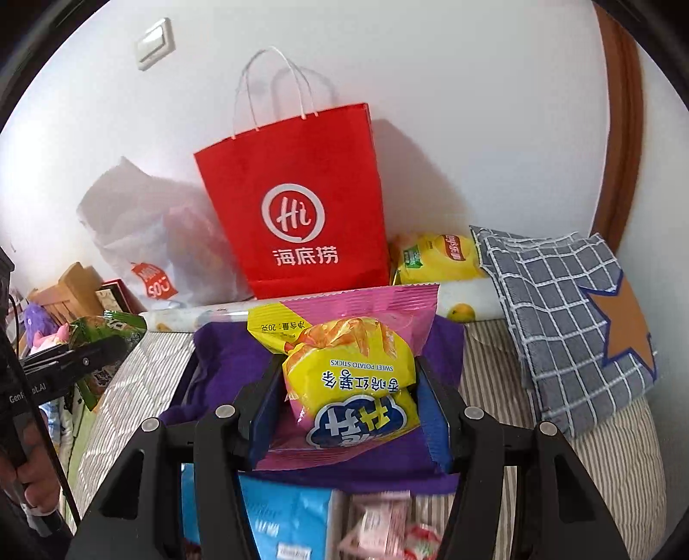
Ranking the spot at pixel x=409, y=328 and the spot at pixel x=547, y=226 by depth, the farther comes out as the spot at pixel x=547, y=226.
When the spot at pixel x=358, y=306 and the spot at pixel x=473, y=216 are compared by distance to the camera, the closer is the spot at pixel x=358, y=306.
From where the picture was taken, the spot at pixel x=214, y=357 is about 34.4 cm away.
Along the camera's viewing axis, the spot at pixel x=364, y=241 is 33.4 cm out.
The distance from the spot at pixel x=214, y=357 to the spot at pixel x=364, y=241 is 27.0 cm.
